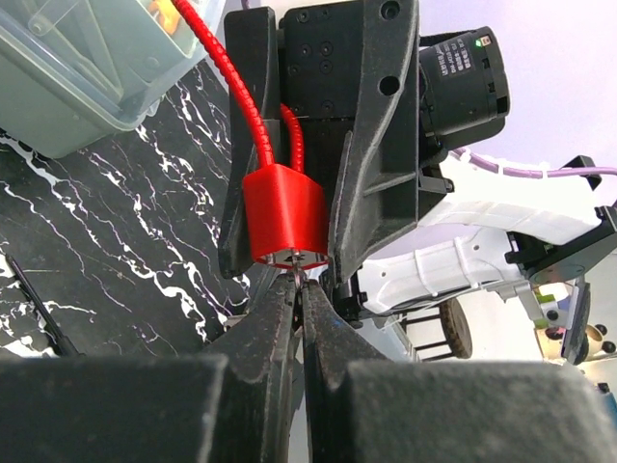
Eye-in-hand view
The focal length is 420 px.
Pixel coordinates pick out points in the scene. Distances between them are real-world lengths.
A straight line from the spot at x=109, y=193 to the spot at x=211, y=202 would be 16 cm long.
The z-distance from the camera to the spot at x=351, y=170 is 14 cm.
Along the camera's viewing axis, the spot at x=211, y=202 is 59 cm out.
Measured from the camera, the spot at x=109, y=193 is 44 cm away.
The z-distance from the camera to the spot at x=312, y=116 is 19 cm.
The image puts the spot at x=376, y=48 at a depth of 16 cm.
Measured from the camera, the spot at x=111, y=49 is 30 cm away.
